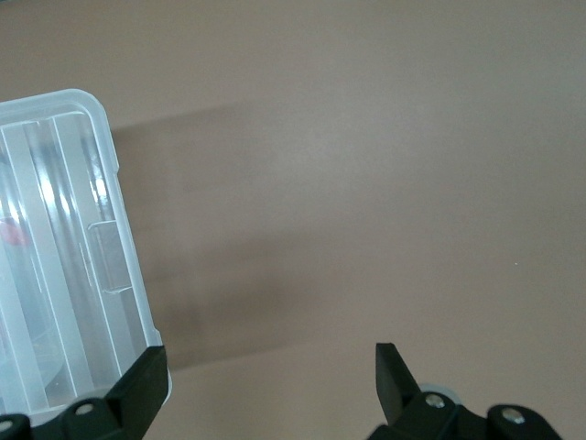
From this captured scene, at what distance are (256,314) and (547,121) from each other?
586 mm

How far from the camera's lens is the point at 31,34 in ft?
1.874

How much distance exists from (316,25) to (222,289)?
463 millimetres

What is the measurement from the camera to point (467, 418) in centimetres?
10.3

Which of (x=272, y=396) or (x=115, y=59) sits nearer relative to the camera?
(x=115, y=59)

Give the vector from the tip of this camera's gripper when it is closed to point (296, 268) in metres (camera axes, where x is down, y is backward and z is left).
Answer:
(0.020, -0.441, -0.012)

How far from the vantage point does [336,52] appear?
0.574 metres

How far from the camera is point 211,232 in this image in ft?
1.970

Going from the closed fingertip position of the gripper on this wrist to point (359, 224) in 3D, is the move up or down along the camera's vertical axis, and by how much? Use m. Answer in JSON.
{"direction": "up", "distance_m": 0.055}

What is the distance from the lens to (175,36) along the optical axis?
571 mm

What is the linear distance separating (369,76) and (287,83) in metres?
0.135

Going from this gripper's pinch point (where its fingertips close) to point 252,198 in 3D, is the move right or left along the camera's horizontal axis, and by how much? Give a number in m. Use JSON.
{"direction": "left", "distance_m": 0.061}

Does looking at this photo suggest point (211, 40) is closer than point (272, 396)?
Yes

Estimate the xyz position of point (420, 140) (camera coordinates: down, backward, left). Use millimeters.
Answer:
(-134, -586, -208)

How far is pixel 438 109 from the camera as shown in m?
0.582

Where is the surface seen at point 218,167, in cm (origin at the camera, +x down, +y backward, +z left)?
(-9.0, -59.1, 12.8)

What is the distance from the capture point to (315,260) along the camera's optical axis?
1.981 feet

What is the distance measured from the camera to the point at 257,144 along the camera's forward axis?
58.8 centimetres

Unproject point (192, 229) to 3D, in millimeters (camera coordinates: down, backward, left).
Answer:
(14, -600, 174)

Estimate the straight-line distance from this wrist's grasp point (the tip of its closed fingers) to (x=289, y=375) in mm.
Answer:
505

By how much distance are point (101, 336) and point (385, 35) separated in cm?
66.0

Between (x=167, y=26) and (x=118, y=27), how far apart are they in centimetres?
7.9

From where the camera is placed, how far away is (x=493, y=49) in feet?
1.880

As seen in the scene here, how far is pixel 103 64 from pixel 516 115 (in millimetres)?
688
